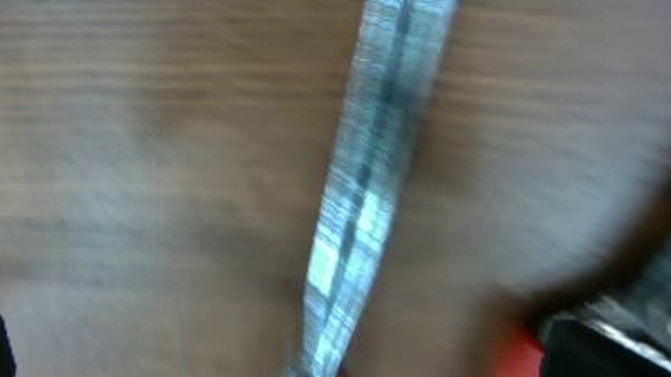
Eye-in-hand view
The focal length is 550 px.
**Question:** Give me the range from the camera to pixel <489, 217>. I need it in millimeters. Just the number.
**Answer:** 123

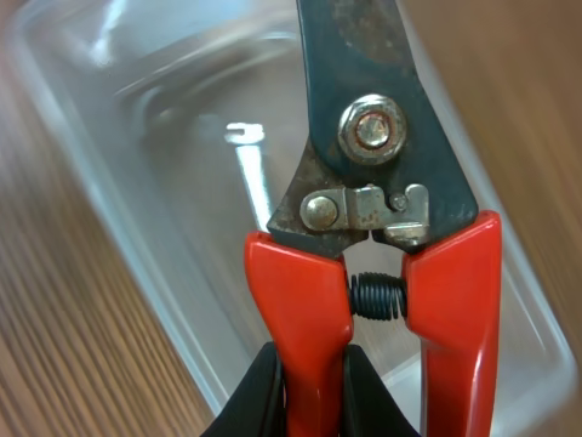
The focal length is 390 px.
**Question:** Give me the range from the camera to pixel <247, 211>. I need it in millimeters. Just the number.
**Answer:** 304

